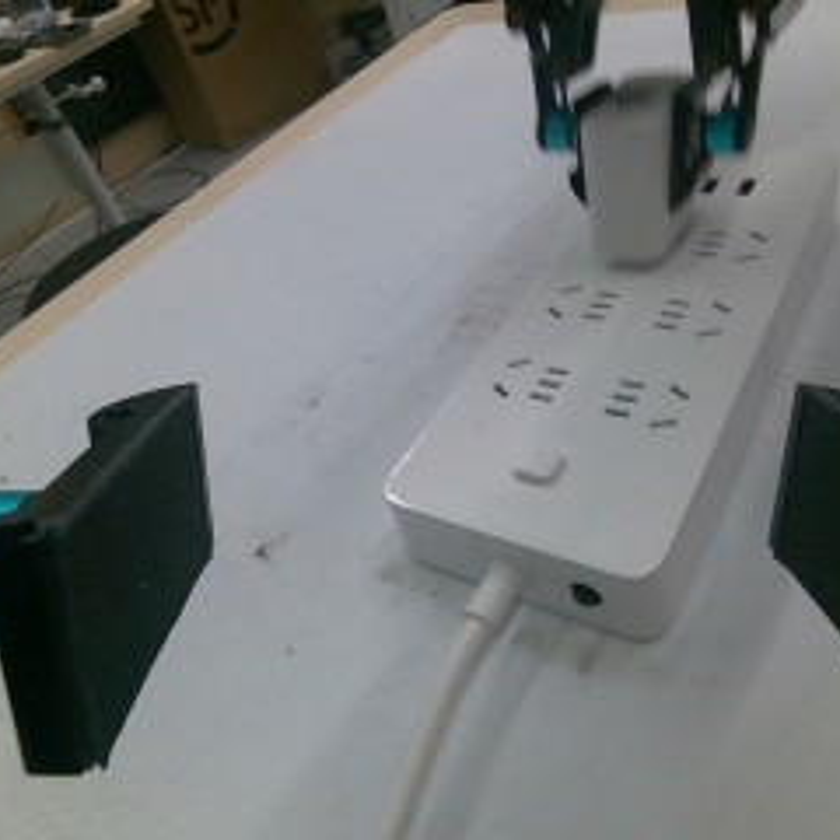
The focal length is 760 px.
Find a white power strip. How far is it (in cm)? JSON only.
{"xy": [565, 474], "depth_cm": 21.7}
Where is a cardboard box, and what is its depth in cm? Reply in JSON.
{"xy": [236, 57], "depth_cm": 243.0}
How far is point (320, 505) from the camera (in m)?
0.277
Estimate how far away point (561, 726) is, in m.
0.195
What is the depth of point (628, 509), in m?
0.202
